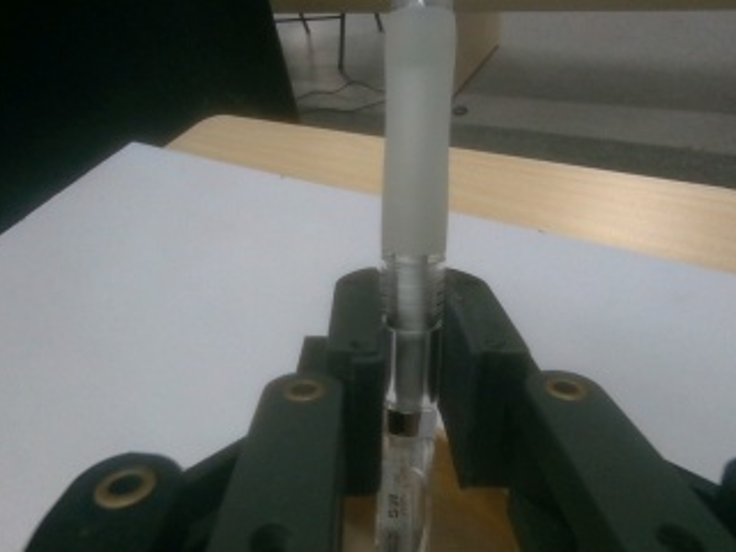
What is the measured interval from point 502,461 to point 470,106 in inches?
72.73

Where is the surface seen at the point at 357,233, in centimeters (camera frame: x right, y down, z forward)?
(-0.7, -2.7, 32.3)

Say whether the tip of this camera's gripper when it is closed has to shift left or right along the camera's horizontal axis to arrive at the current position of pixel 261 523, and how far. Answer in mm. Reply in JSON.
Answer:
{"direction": "left", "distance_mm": 18}

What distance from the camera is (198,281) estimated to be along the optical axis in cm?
31.7

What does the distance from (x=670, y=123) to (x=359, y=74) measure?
1.153m

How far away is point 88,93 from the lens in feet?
2.589

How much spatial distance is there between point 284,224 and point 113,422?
160 millimetres

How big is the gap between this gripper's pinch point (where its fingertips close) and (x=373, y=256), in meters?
0.194

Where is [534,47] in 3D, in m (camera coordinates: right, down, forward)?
(0.677, -0.931, 2.032)

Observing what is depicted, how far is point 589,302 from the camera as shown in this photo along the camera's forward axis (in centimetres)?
25.1

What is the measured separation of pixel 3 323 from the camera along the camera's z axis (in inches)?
12.69

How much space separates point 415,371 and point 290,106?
1.326m

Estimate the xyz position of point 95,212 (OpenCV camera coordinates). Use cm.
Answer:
(-22.1, -5.1, 40.0)

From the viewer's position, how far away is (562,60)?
6.257 ft

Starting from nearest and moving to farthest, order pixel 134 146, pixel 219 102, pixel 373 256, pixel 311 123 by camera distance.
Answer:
pixel 373 256, pixel 134 146, pixel 219 102, pixel 311 123

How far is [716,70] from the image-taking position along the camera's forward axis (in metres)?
1.675

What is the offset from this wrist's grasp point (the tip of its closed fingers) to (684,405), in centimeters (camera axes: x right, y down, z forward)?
(12.3, 4.7, 9.4)

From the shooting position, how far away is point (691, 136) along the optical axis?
57.20 inches

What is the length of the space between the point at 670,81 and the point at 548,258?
178.5 cm

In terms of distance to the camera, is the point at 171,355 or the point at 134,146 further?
the point at 134,146

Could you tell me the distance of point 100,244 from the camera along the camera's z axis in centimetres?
36.6

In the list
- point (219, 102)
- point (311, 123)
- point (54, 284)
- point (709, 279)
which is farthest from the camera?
point (311, 123)

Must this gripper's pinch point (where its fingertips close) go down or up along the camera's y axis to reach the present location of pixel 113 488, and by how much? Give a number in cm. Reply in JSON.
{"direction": "down", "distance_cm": 1.8}

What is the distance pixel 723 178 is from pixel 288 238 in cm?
140.6

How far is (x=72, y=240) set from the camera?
1.239 feet

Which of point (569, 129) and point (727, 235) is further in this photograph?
point (569, 129)
